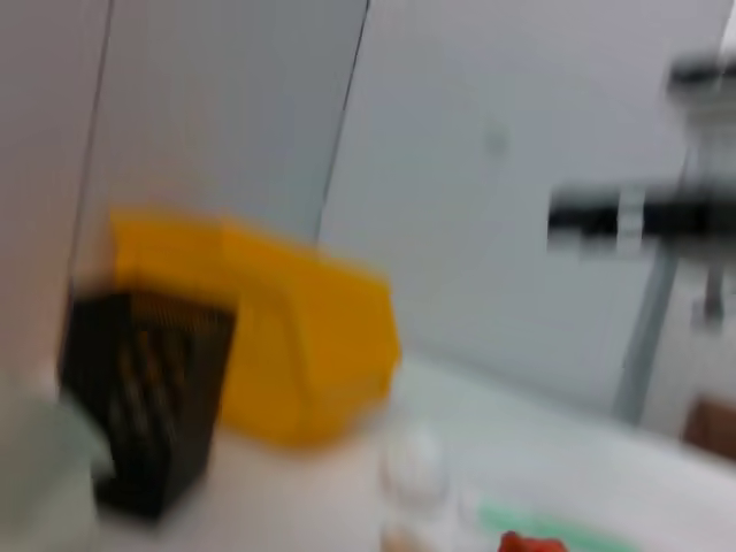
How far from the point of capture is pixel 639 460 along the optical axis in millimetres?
648

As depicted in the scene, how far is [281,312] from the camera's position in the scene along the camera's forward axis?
0.492 meters

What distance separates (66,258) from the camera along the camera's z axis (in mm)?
553

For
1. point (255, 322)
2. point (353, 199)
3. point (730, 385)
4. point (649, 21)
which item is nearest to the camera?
point (255, 322)

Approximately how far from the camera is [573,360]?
838mm

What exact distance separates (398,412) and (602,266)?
34.1 cm

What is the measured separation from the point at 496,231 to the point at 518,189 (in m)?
0.057

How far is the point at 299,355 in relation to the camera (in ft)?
1.598

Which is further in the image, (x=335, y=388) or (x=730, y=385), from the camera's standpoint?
(x=730, y=385)

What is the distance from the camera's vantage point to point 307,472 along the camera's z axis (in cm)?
46.6

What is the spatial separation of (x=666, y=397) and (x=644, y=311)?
2048 mm

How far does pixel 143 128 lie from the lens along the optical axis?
0.585 m

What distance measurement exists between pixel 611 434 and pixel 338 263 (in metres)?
0.327

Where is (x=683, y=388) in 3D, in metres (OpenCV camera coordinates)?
(1.204, 0.407, 2.637)

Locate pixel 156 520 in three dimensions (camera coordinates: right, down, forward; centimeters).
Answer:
(-11.0, 13.0, 38.2)

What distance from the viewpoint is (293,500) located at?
16.78 inches
